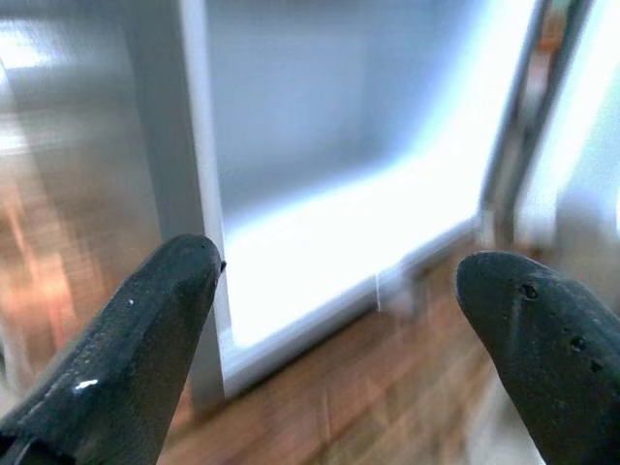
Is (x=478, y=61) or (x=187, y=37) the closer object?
(x=187, y=37)

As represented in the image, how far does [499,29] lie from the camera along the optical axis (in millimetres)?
385

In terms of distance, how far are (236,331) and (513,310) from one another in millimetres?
207

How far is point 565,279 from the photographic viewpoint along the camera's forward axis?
7.3 centimetres

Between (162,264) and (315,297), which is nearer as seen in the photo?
(162,264)

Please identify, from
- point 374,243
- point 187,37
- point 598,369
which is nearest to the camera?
point 598,369

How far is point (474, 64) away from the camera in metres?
0.396

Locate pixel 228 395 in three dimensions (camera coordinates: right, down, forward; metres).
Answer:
(-0.055, 0.115, 0.262)

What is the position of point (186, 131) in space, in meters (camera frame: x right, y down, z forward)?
(-0.055, -0.043, 0.174)

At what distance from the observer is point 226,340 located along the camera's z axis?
0.252 m

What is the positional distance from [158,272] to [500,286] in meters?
0.071

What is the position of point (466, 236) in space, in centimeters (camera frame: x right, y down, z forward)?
(18.6, 1.2, 45.4)

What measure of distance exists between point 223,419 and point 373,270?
186 millimetres

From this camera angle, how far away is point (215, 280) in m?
0.099

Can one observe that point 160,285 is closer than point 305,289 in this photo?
Yes

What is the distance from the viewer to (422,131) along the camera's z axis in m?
0.413

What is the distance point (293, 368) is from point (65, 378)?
260mm

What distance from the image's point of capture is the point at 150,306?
66mm

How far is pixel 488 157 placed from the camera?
1.443 ft

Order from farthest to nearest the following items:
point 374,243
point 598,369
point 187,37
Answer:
point 374,243
point 187,37
point 598,369

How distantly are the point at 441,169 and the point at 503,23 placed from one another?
15.3 centimetres

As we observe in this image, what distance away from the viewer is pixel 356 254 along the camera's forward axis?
1.168 ft

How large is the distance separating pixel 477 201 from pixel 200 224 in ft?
1.216
